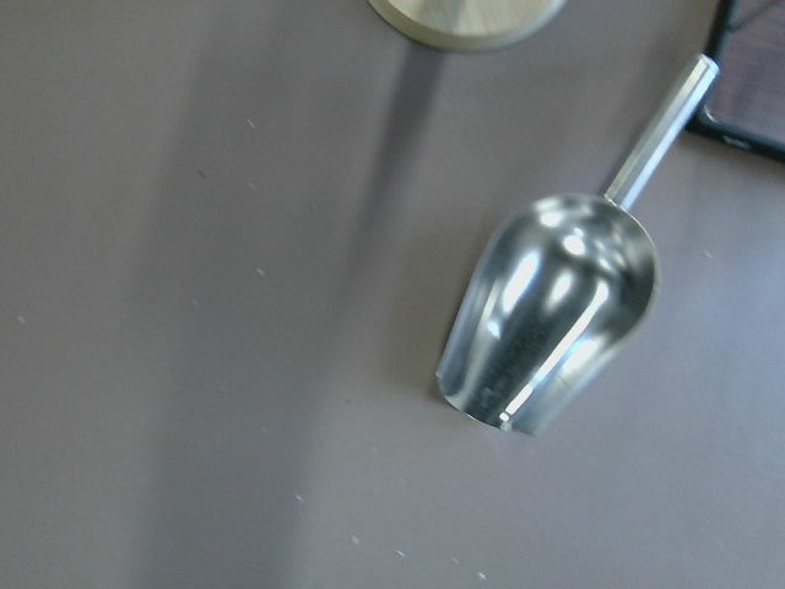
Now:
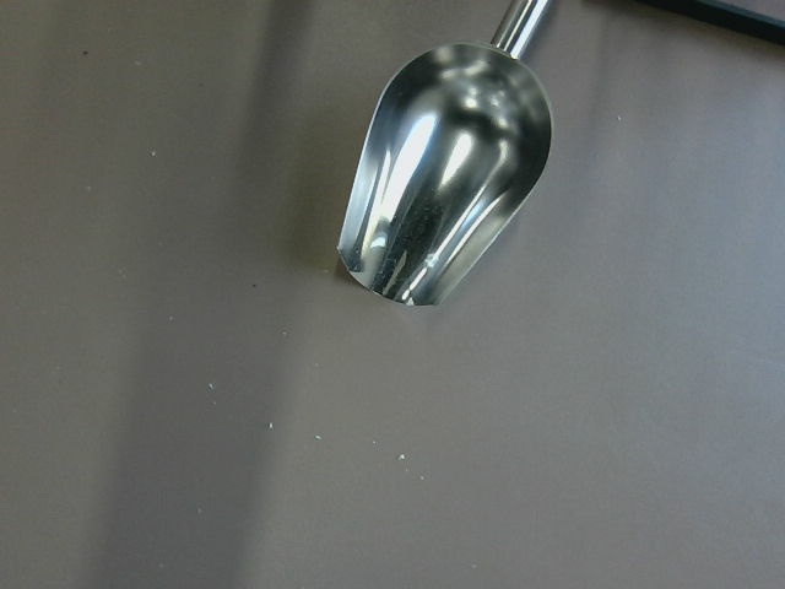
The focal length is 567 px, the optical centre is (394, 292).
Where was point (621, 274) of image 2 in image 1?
[705, 406]
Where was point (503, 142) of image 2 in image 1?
[605, 283]
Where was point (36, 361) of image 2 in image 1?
[135, 468]
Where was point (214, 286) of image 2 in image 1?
[312, 402]
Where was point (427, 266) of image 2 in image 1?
[524, 396]
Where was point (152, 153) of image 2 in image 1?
[261, 271]
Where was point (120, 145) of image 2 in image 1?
[231, 262]
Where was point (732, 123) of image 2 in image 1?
out of view
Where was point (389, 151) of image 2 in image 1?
[494, 286]
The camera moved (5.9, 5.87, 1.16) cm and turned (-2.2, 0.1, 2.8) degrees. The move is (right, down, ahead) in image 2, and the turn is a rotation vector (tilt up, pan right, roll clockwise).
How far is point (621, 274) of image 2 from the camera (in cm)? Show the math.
Same point in image 1: (705, 406)
Lens distortion: small
Without the rotation = (705, 406) rotated by (2.2, -0.1, -2.8) degrees = (706, 368)
Parallax in y = 368 - 274 = 94 px
Pixels from centre = 368 - 292 = 76 px
Depth = (focal length · move down - pixels from centre · move ahead) / parallax = (567 · 5.87 - 76 · 1.16) / 94 = (3328.29 - 88.16) / 94 = 3240.13 / 94 = 34.5 cm
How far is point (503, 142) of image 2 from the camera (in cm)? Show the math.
Same point in image 1: (605, 283)
Lens distortion: small
Without the rotation = (605, 283) rotated by (2.2, -0.1, -2.8) degrees = (603, 251)
Parallax in y = 251 - 142 = 109 px
Pixels from centre = 251 - 292 = -41 px
Depth = (focal length · move down - pixels from centre · move ahead) / parallax = (567 · 5.87 - (-41) · 1.16) / 109 = (3328.29 - (-47.56)) / 109 = 3375.85 / 109 = 31.0 cm
